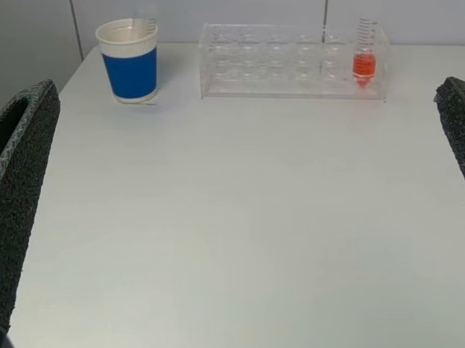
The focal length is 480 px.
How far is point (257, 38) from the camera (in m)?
0.67
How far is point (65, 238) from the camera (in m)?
0.45
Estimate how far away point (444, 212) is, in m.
0.45
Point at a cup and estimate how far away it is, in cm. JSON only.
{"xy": [129, 52], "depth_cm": 58.5}
